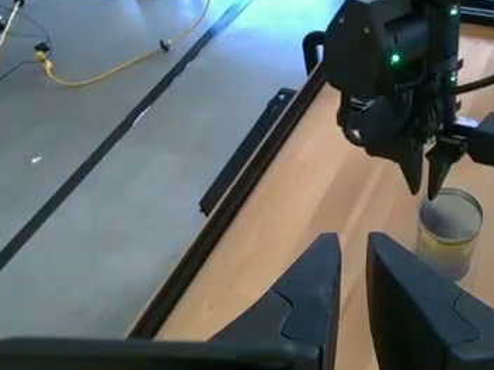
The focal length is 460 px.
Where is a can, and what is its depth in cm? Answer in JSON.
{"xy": [451, 216], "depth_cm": 46.3}
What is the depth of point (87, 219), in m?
1.752
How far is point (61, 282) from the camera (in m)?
1.584
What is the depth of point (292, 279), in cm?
7.8
